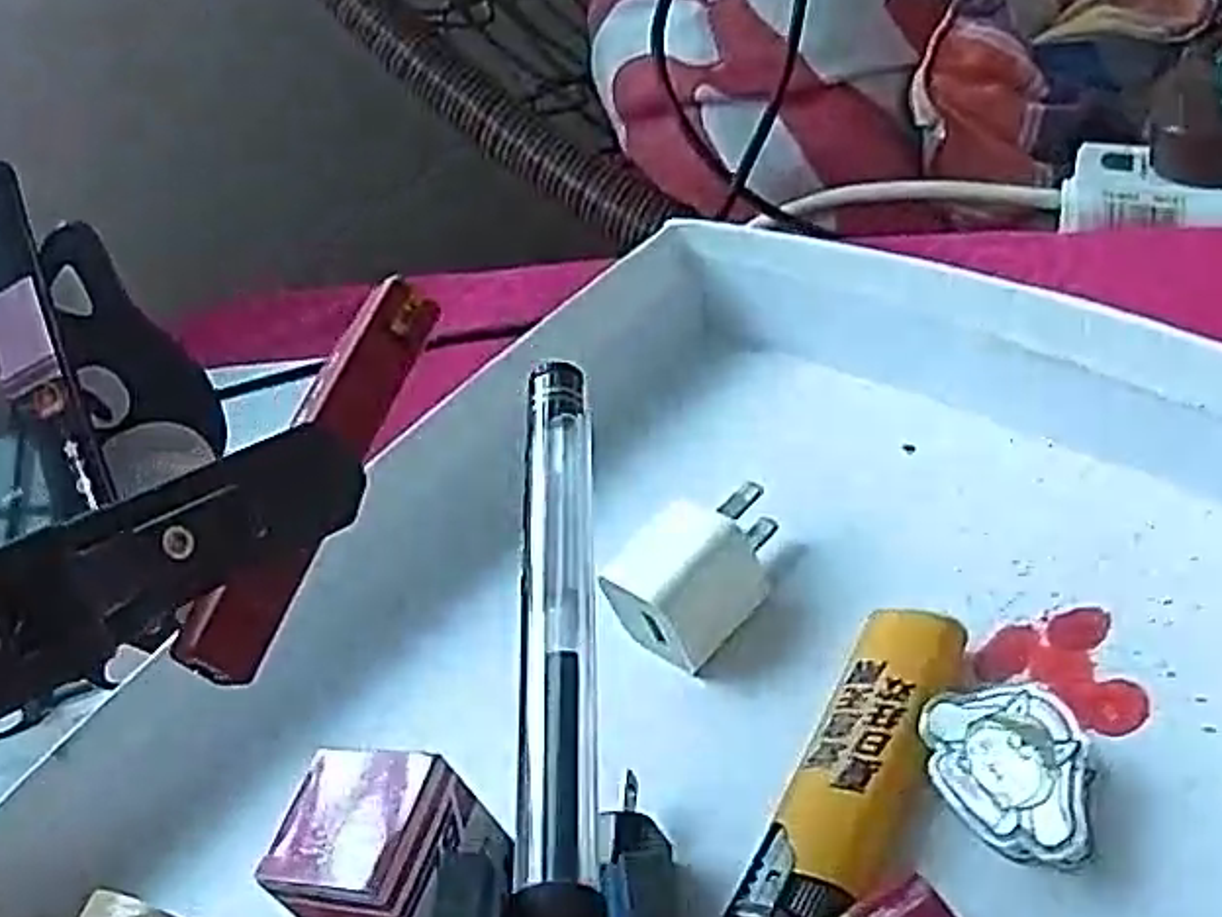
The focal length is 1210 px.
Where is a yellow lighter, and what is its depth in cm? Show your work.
Position in the image: (848, 778)
Endpoints: (802, 757), (910, 808)
Apparent span = √((910 − 802)² + (808 − 757)²) = 119 px
True span ≈ 2.4 cm
Depth = focal length × true span ÷ apparent span = 1210 × 2.4 ÷ 119 = 24.4 cm
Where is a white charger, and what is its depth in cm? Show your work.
Position in the image: (696, 586)
Endpoints: (655, 520), (750, 616)
Apparent span = √((750 − 655)² + (616 − 520)²) = 135 px
True span ≈ 3.1 cm
Depth = focal length × true span ÷ apparent span = 1210 × 3.1 ÷ 135 = 27.8 cm
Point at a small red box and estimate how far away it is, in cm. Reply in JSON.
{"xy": [369, 837], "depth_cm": 21.9}
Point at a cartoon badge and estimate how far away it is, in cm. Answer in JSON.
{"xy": [1015, 772], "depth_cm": 21.0}
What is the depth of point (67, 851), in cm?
30.8
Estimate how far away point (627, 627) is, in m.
0.294
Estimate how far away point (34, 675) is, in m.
0.127
